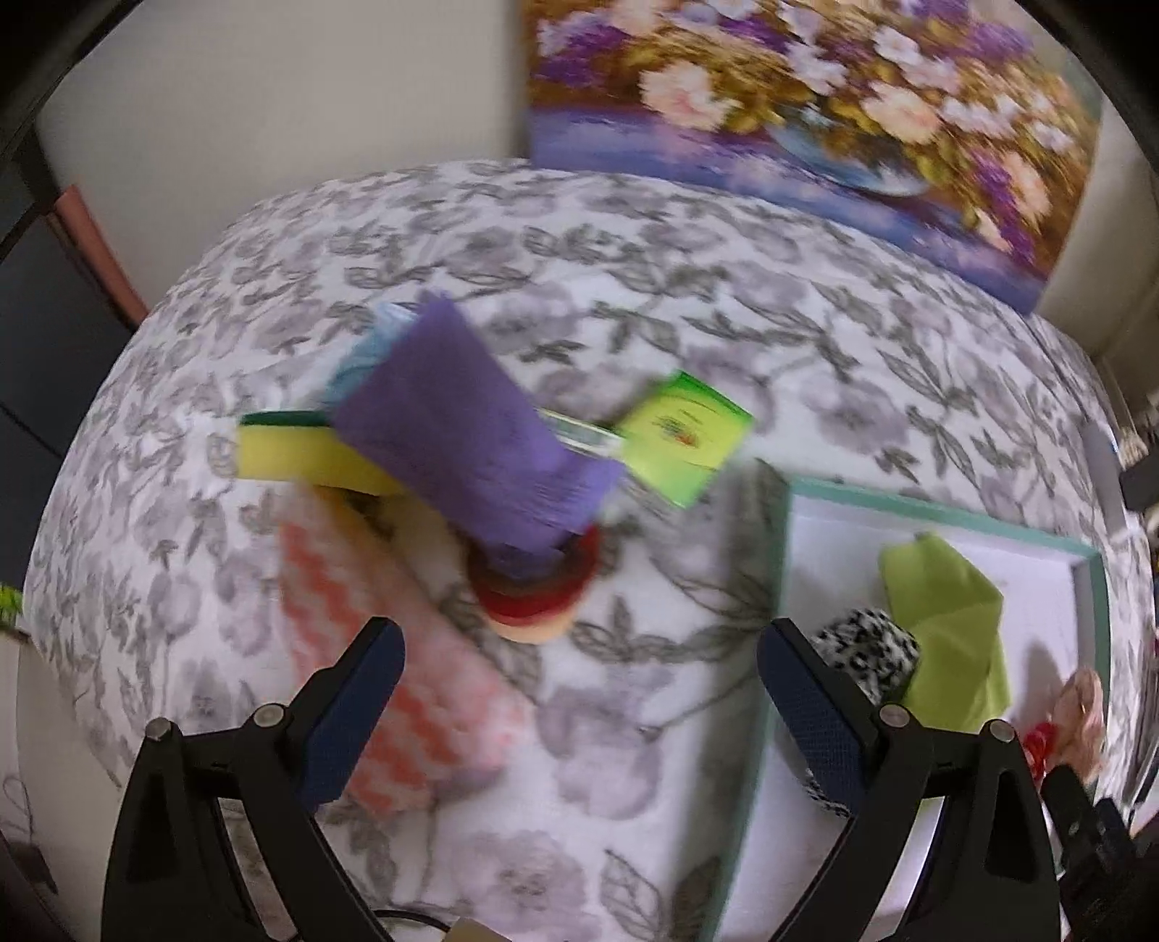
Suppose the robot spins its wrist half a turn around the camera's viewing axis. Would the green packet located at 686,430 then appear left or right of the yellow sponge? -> Left
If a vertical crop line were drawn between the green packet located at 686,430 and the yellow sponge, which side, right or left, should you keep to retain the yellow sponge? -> Left
